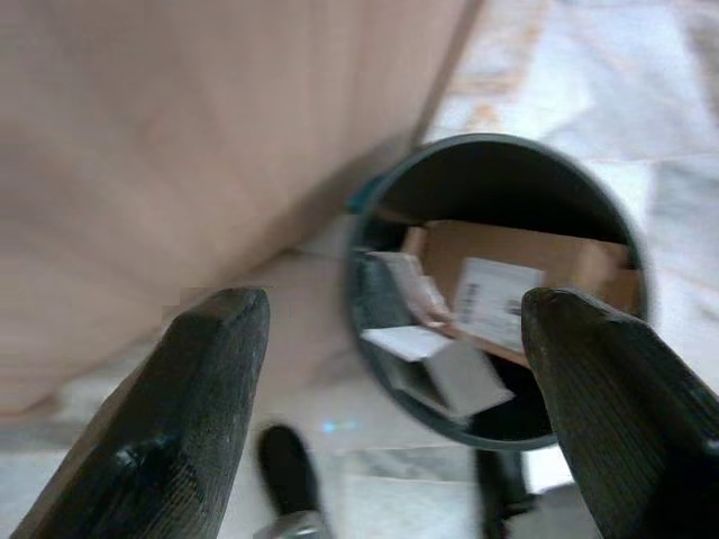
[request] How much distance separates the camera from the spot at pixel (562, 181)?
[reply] Around 457 millimeters
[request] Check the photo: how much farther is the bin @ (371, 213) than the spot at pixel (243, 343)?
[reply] Around 320 millimeters
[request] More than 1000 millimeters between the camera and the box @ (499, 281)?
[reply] No
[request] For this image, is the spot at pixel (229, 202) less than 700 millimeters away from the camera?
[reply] Yes
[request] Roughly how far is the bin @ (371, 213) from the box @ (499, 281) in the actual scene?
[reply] Around 198 millimeters
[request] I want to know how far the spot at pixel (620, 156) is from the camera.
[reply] Around 796 millimeters
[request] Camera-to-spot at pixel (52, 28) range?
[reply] Around 148 millimeters
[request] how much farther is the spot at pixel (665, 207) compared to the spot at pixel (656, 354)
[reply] Around 715 millimeters
